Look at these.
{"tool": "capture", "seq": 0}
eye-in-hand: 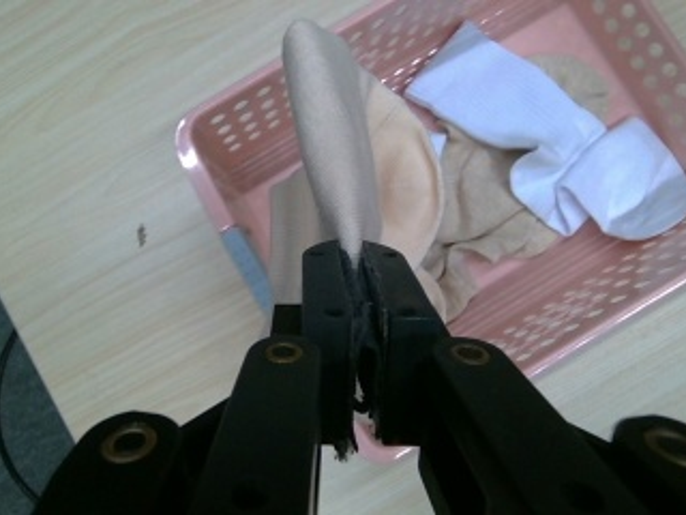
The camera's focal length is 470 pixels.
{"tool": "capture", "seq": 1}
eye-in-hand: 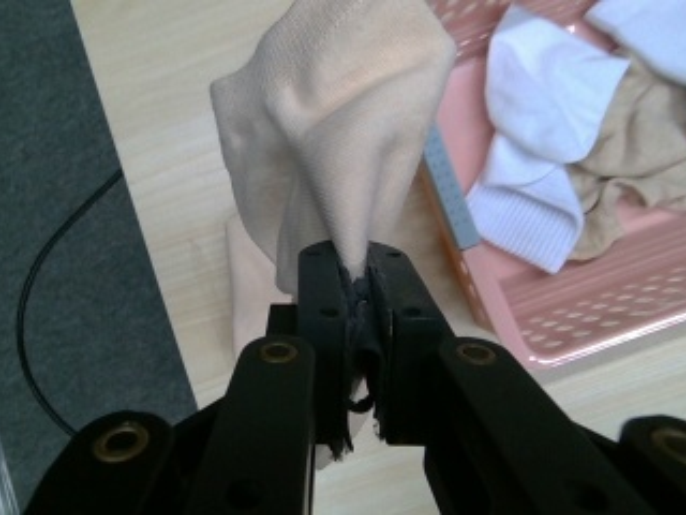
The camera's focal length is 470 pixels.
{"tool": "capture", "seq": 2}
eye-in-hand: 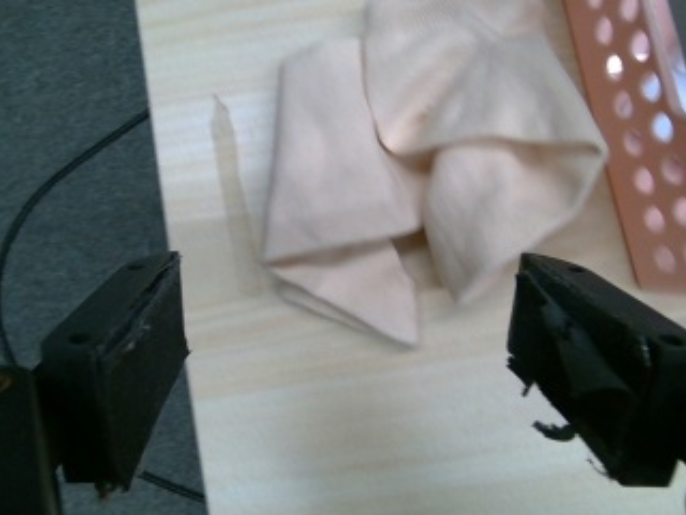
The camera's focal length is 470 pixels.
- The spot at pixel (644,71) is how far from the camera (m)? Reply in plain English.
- About 0.170 m.
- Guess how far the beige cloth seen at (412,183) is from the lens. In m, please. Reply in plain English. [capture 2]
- It's 0.189 m away.
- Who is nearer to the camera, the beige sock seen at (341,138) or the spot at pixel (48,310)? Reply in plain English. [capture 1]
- The beige sock seen at (341,138) is in front.
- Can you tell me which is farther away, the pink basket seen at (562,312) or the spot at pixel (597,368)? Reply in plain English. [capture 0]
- The spot at pixel (597,368), by depth.
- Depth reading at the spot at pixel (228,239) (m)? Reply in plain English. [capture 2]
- Maybe 0.199 m.
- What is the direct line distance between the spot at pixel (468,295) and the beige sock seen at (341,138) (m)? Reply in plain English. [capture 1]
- That's roughly 0.218 m.
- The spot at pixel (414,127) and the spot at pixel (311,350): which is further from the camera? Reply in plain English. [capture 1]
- The farther one is the spot at pixel (414,127).
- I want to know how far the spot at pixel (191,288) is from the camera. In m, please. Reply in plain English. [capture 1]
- 0.304 m.
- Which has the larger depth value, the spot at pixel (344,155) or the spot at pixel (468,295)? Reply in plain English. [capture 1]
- My answer is the spot at pixel (468,295).
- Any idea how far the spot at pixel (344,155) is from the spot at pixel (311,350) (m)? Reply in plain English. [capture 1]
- About 0.051 m.
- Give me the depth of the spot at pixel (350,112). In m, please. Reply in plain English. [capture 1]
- Roughly 0.109 m.
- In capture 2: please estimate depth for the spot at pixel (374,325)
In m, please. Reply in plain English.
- About 0.185 m from the camera.
